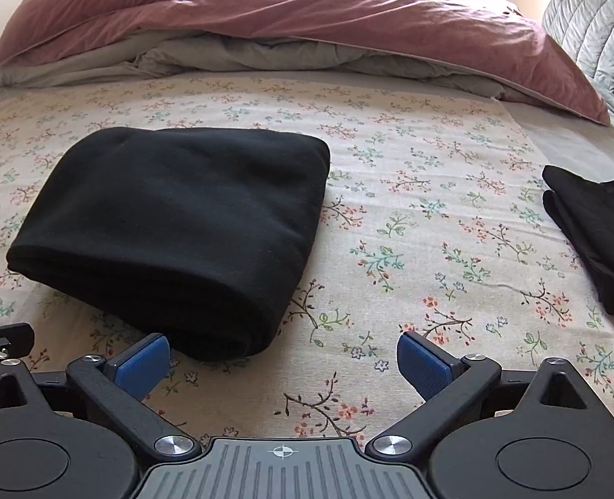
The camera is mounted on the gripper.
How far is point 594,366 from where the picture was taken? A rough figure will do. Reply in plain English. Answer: The camera is separated from point 594,366 by 0.22 m.
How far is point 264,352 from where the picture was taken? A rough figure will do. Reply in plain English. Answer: The camera is separated from point 264,352 by 0.23 m.
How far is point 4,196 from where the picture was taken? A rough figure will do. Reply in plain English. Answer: The camera is separated from point 4,196 by 0.36 m.
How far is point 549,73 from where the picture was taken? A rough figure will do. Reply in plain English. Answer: The camera is separated from point 549,73 by 0.68 m.
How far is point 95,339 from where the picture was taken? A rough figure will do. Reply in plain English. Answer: The camera is separated from point 95,339 by 0.22 m.
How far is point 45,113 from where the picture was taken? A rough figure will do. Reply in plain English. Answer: The camera is separated from point 45,113 by 0.58 m.
